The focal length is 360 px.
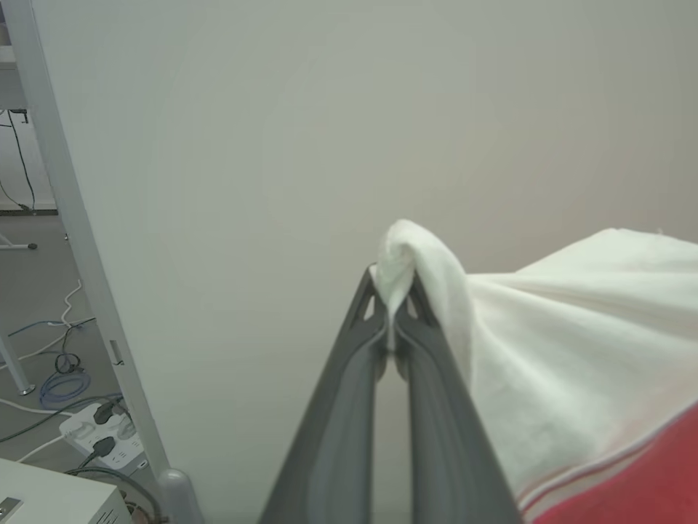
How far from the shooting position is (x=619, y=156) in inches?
10.46

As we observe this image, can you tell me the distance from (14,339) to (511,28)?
5.221 ft

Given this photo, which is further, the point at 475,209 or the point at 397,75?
the point at 475,209

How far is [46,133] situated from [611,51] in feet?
1.54

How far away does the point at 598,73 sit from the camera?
0.806ft

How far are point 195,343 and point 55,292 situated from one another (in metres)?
1.50

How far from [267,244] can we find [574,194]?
268mm

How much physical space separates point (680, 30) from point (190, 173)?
398mm

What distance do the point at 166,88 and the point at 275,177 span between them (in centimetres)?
10.9

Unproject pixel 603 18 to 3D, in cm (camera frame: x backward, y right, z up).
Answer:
(-23.2, 18.5, 17.8)

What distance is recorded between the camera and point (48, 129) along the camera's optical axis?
312mm

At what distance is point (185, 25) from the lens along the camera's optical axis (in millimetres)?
267

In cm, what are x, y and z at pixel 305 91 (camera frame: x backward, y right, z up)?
(-27.5, -3.4, 13.4)

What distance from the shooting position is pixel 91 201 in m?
0.32

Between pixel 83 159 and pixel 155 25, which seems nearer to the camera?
pixel 155 25

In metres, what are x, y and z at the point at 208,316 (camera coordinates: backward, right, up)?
(-0.361, -0.138, -0.054)

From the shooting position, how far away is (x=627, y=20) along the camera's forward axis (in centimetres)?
22.9

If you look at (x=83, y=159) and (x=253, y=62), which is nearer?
(x=253, y=62)

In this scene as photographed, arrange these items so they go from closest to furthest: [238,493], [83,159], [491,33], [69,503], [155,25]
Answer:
[491,33] < [155,25] < [83,159] < [238,493] < [69,503]

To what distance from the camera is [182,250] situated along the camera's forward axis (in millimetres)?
334

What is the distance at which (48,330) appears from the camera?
122.8cm

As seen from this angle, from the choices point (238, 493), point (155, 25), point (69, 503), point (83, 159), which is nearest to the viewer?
point (155, 25)

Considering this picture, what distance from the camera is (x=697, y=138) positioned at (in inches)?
9.96
